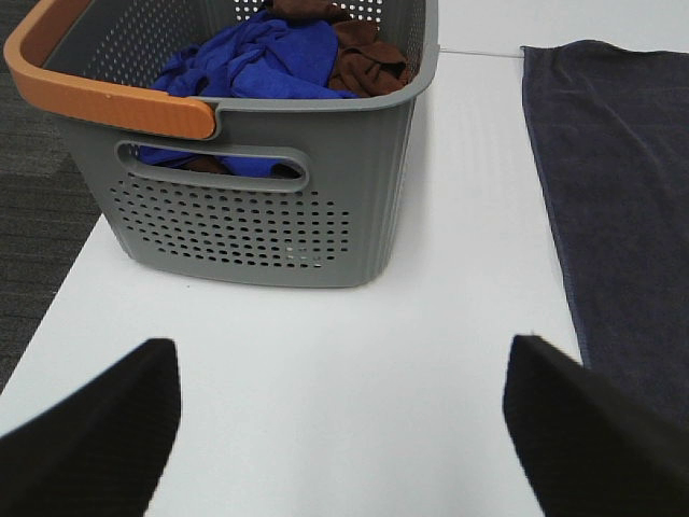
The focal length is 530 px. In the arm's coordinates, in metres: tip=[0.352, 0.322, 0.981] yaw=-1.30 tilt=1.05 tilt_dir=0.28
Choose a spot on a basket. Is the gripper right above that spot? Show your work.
Basket: pixel (84, 58)
Where the gripper would land: below the picture
Gap right in the picture ~ -0.192 m
Gap up in the picture ~ 0.306 m
Picture right, in the arm's axes = (cos(yaw), sin(yaw)) = (cos(-1.30), sin(-1.30)) = (0.267, -0.964)
Picture up, in the arm's axes = (-sin(yaw), cos(yaw)) = (0.964, 0.267)
Move = gap right * picture right + gap up * picture up = -0.192 * (0.267, -0.964) + 0.306 * (0.964, 0.267) = (0.244, 0.267) m
Target = tip + move = (0.352, 0.322) + (0.244, 0.267) = (0.596, 0.589) m
Length of the move = sqrt(0.244**2 + 0.267**2) = 0.362 m
Lined up (within 0.02 m)? 0.362 >= 0.02, so no
